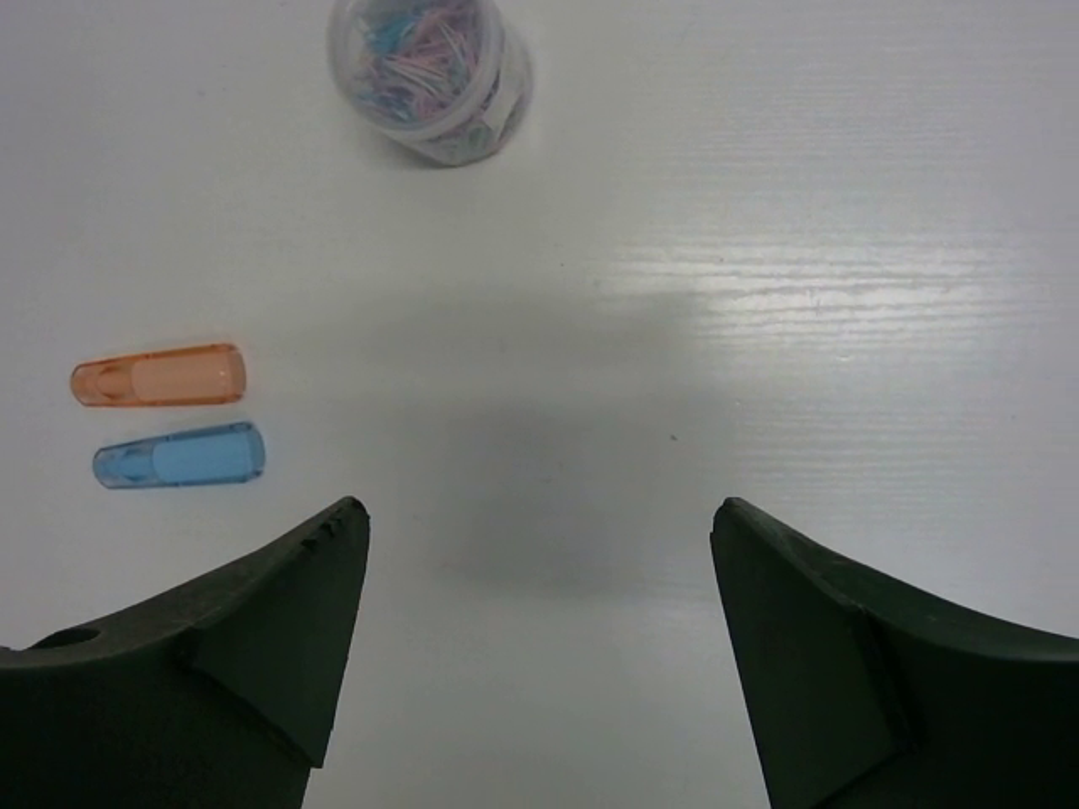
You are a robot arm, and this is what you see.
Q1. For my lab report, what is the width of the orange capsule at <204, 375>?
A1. 0.023 m.

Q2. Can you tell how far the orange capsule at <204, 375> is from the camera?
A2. 0.288 m.

